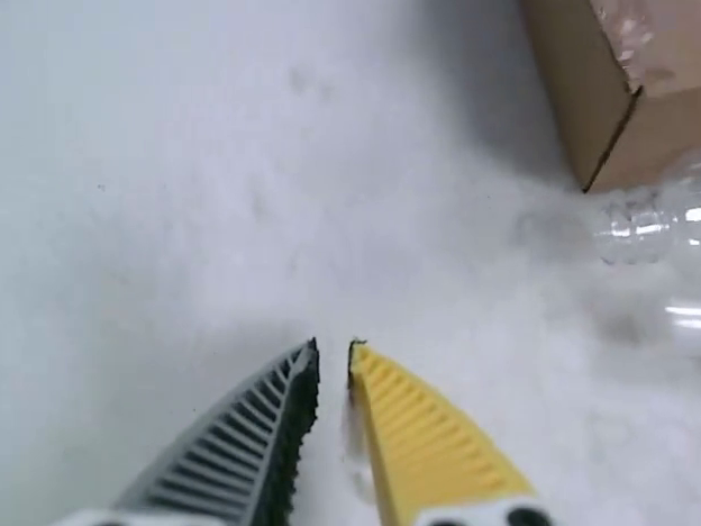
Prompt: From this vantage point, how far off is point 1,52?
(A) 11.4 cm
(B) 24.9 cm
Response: B

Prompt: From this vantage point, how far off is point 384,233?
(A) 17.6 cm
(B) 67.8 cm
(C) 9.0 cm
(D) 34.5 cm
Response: A

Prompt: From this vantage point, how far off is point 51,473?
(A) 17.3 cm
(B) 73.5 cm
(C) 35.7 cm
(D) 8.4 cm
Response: A

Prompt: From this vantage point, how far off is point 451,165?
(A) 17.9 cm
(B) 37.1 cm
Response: A

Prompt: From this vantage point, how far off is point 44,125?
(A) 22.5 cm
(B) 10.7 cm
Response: A

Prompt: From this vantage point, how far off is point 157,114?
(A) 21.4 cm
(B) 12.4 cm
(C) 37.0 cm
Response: A

